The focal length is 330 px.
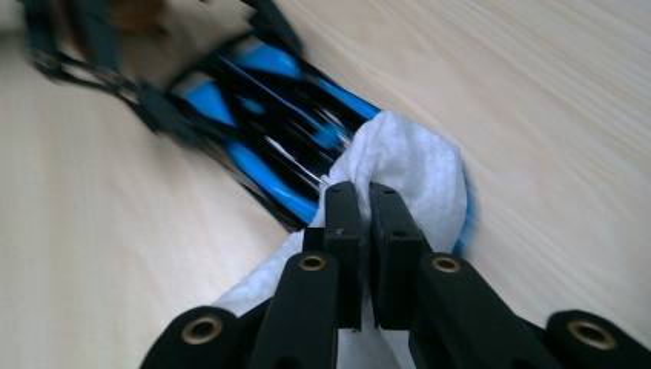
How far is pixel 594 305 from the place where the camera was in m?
0.12

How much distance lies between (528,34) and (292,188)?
17.5cm

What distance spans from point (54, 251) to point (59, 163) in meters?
0.06

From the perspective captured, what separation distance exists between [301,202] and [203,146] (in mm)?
61

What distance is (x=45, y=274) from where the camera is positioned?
0.486ft

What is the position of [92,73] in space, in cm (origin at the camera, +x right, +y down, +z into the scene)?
(-9.7, -4.7, 13.9)

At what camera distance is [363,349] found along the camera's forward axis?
0.273ft

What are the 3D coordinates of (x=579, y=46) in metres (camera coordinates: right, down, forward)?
(0.144, -0.078, 0.188)

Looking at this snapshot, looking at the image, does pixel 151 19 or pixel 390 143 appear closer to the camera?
pixel 390 143

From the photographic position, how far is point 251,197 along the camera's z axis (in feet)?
0.52

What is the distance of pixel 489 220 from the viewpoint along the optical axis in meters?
0.14

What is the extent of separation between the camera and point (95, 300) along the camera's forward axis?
0.457ft

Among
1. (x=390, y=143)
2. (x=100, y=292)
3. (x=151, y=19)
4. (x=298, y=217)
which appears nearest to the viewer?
(x=390, y=143)

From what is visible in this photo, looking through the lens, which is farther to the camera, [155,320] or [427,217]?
[155,320]

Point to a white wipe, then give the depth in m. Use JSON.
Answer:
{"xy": [415, 162], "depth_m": 0.100}

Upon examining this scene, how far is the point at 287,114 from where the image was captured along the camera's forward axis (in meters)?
0.14

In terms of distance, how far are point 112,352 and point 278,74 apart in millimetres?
136

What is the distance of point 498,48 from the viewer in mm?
194
